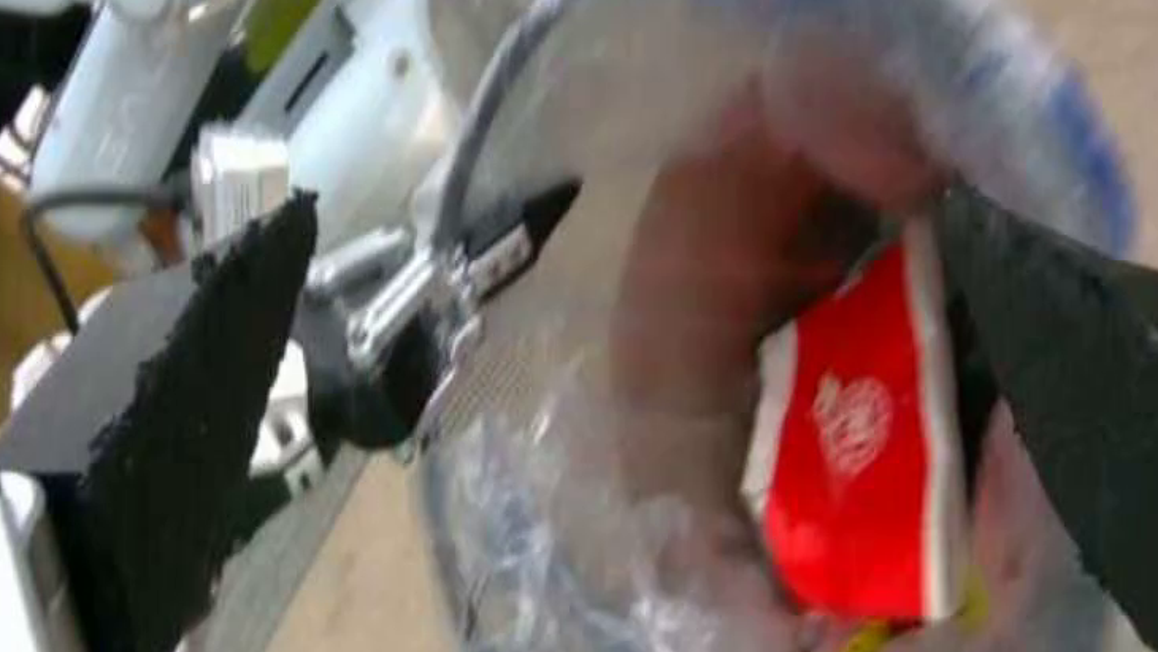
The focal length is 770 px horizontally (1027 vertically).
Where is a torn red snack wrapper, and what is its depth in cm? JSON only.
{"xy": [852, 473], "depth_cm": 36.4}
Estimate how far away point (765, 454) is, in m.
0.40
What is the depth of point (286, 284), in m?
0.12
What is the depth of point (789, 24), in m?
0.27
